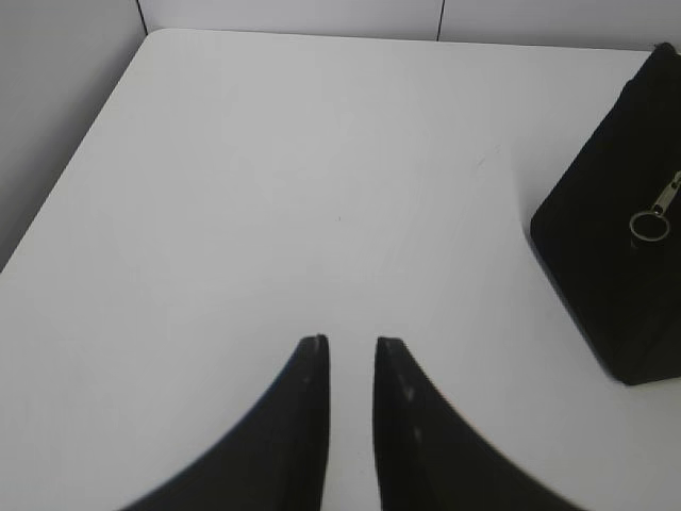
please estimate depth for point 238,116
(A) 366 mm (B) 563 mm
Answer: (B)
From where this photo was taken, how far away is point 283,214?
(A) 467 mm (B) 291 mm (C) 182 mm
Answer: (A)
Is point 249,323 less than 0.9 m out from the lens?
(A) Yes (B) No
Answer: (A)
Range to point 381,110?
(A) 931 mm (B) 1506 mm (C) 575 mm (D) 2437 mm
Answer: (C)
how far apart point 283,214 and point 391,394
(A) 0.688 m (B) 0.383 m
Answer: (B)
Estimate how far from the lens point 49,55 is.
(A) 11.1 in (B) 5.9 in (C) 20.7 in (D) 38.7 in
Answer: (C)
